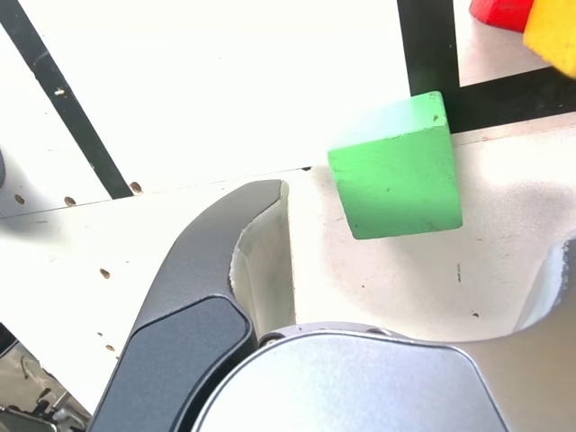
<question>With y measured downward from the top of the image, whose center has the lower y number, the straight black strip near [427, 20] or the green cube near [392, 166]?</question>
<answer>The straight black strip.</answer>
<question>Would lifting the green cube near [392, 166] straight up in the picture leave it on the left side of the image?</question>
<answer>No.</answer>
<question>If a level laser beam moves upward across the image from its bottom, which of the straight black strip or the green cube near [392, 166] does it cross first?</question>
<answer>The green cube.</answer>
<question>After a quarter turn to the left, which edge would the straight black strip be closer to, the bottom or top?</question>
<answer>Top.</answer>
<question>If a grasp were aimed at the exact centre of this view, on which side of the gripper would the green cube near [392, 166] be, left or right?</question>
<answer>Right.</answer>
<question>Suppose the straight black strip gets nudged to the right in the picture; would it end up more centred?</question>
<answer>No.</answer>
